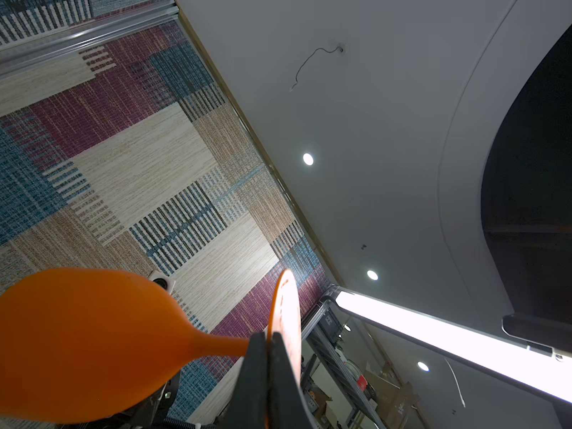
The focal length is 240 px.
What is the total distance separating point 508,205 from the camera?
5.752 feet

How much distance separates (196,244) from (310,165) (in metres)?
1.878

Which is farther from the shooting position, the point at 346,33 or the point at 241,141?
the point at 346,33

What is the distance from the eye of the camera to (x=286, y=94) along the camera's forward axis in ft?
6.711

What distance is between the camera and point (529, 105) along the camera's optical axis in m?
1.259

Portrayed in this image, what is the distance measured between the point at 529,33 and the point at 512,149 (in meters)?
0.612

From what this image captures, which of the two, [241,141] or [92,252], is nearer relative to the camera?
[92,252]

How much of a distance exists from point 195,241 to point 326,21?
151.5 cm

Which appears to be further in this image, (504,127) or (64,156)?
(504,127)

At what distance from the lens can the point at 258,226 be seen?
0.785 metres

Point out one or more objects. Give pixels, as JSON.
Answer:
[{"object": "bowl", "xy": [66, 345]}]

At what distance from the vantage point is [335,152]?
208.3cm

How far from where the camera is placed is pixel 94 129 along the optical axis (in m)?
0.554

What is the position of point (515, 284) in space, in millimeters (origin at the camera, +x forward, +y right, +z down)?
(1901, 1641, 470)

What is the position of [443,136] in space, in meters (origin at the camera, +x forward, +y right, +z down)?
(1.464, 0.900, -0.425)

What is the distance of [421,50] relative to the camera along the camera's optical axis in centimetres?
127.0

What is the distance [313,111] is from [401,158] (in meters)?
0.757

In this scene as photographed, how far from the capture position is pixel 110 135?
22.46 inches
